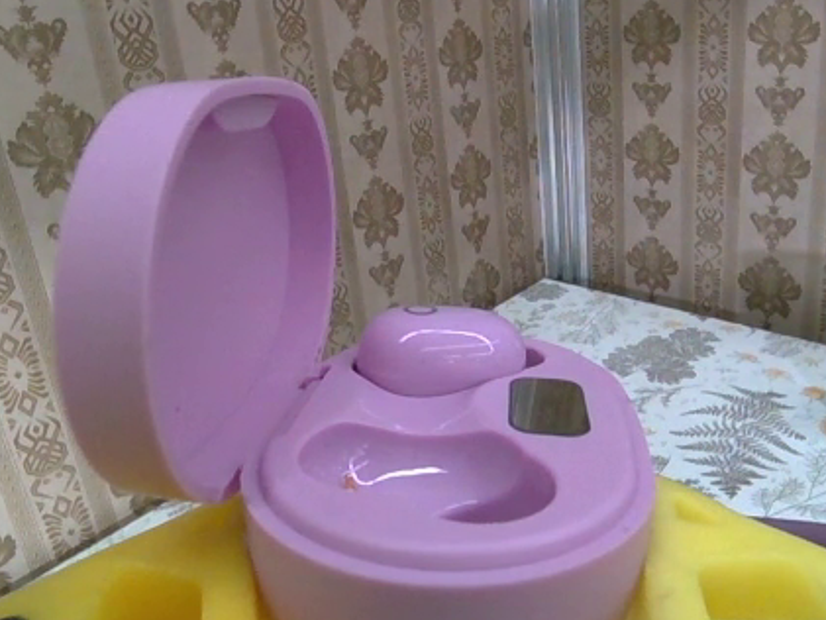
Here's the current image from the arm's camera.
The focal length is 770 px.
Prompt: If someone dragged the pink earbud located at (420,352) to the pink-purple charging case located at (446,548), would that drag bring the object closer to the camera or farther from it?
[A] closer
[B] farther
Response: A

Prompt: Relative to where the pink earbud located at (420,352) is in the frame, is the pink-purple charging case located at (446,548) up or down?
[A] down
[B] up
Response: A

